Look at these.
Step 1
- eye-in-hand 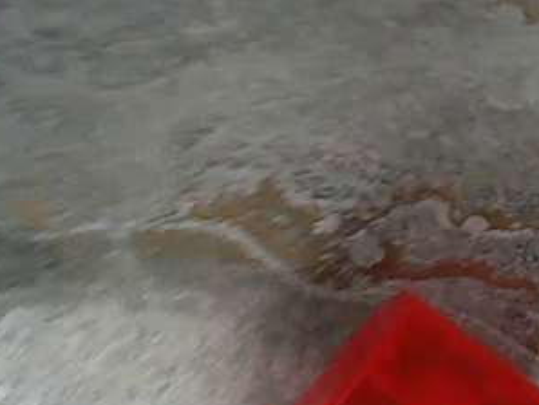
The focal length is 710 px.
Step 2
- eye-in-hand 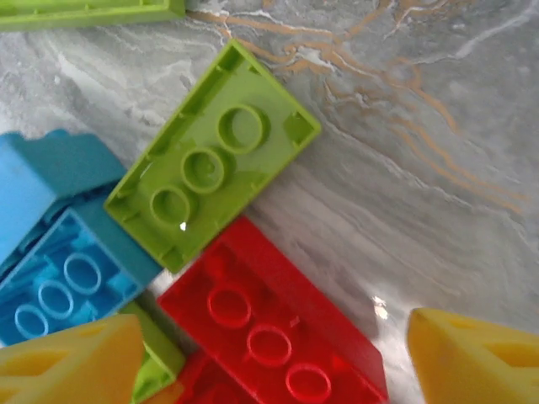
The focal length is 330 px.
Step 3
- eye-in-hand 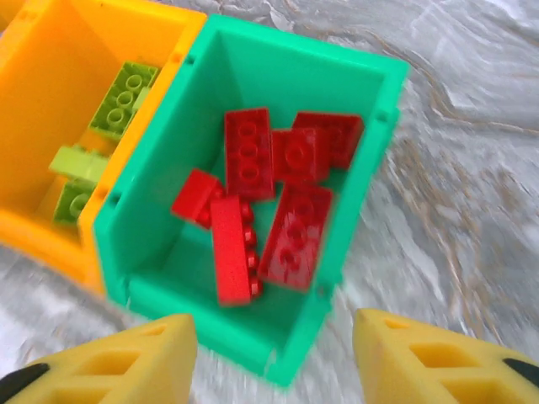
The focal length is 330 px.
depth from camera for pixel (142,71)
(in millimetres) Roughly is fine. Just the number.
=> 258
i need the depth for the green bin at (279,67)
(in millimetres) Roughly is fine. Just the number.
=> 195
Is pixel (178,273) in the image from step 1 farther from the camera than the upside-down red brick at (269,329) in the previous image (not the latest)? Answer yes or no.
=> Yes.
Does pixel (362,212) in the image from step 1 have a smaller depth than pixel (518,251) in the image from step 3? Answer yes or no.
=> Yes.
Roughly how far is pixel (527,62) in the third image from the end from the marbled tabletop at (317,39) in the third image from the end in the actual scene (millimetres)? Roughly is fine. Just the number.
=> 30
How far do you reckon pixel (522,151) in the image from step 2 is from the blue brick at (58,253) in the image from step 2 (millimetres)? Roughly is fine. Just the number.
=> 141
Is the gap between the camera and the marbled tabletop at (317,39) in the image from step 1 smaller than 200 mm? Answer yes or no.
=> Yes.
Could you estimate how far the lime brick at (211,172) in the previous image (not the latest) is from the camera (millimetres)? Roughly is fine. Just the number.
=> 96
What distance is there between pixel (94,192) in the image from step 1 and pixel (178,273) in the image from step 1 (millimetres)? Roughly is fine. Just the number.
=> 18
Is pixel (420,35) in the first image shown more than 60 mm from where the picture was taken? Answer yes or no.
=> Yes.
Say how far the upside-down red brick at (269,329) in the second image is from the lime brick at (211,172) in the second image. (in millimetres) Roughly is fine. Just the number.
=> 47
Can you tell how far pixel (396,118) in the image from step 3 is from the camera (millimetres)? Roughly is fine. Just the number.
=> 164
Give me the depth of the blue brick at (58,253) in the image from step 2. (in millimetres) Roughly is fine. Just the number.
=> 107
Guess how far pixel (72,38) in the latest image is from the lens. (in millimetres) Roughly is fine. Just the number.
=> 235
